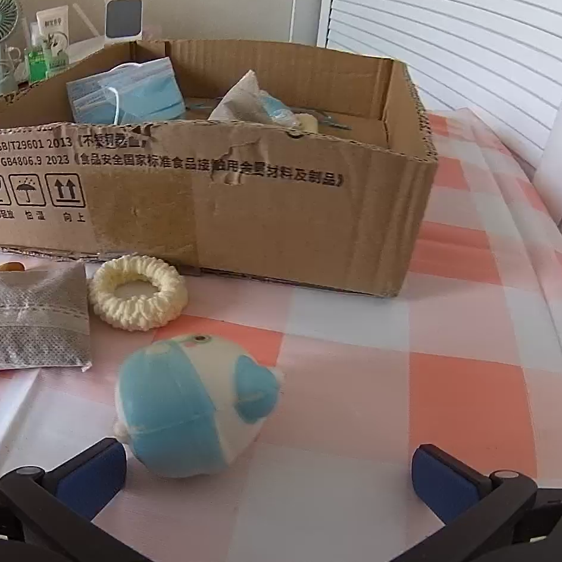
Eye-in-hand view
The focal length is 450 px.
> How much distance separates the camera from the cardboard box in inches?
7.2 in
> Which is farther from the spot the photo was taken from, the grey fabric pouch or the cream scrunchie?
the cream scrunchie
> Would you mind estimating how wide the blue-and-white plush toy is in inches?
1.8 in
> Distance, the blue-and-white plush toy located at (x=191, y=406) to the cream scrunchie located at (x=139, y=291) in inches?
3.7 in
